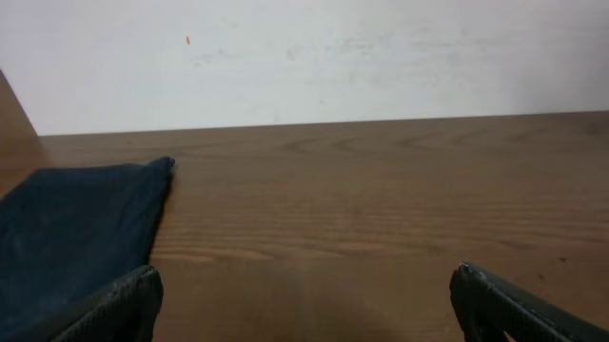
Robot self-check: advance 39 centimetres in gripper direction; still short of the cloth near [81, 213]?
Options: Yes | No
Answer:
No
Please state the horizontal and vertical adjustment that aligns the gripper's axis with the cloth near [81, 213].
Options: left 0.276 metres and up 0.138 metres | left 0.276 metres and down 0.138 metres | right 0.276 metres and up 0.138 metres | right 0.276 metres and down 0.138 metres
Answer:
left 0.276 metres and down 0.138 metres
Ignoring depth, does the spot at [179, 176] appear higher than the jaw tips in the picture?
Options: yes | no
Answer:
yes
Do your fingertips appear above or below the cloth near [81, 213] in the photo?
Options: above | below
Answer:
below
